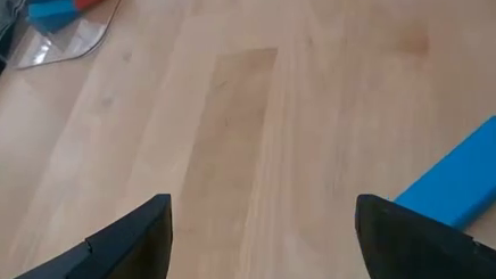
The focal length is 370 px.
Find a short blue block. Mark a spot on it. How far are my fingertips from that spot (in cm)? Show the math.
Where the fingertips would meet: at (262, 217), depth ≈ 11.0 cm
Short blue block: at (451, 195), depth ≈ 15.5 cm
Ahead = object depth - fingertip depth = 15.5 - 11.0 = 4.5 cm
Right of the fingertips ≈ 8.4 cm
Down from the fingertips ≈ -0.1 cm
Total distance = √(ahead² + right² + down²) = √(4.5² + 8.4² + (-0.1)²) = 9.5 cm
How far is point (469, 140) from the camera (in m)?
0.163
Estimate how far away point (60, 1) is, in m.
0.406
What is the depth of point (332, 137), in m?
0.209
